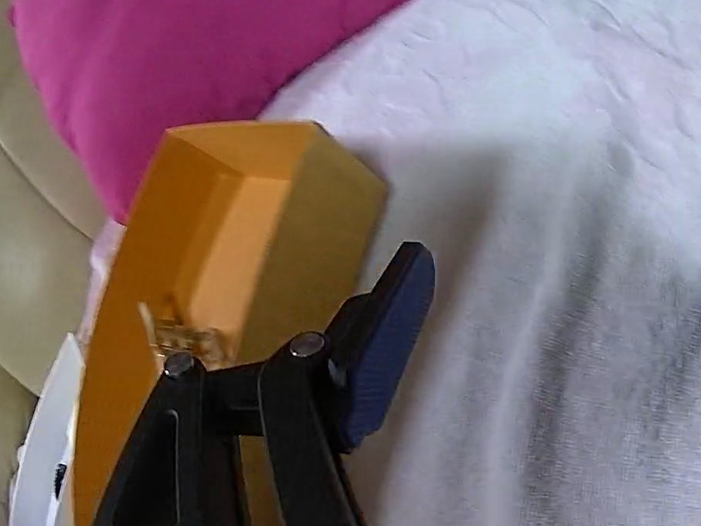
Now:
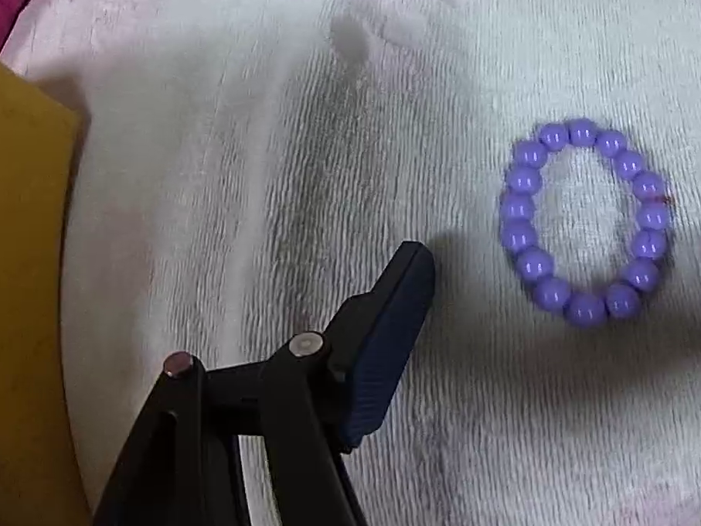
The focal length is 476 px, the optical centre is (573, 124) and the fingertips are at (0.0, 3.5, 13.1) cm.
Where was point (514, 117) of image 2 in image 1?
out of view
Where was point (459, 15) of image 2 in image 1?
[694, 144]
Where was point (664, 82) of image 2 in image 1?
out of view
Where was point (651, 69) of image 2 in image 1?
out of view
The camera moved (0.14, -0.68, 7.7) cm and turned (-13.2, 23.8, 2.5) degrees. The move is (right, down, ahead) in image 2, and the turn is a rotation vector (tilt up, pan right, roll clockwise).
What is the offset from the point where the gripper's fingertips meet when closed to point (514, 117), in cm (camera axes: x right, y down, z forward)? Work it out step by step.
In image 1: out of view, so can't triangulate
Depth ≈ 14.0 cm
Right of the camera = (x - centre x) * depth / focal length = (514 - 573) * 14.0 / 476 = -1.7 cm
Down from the camera = (y - centre y) * depth / focal length = (117 - 124) * 14.0 / 476 = -0.2 cm
From the fingertips = (right, down, depth) - fingertips = (-1.7, -0.2, 14.0) - (0.0, 3.5, 13.1) = (-1.7, -3.7, 0.9) cm
Is that point where the fingertips would close? no
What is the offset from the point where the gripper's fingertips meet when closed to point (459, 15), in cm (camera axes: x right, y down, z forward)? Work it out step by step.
In image 1: (694, 144)
Lens distortion: too large to triangulate
Depth ≈ 15.6 cm
Right of the camera ≈ -3.9 cm
Down from the camera ≈ -3.7 cm
From the fingertips = (right, down, depth) - fingertips = (-3.9, -3.7, 15.6) - (0.0, 3.5, 13.1) = (-3.9, -7.2, 2.5) cm
Is that point where the fingertips would close? no
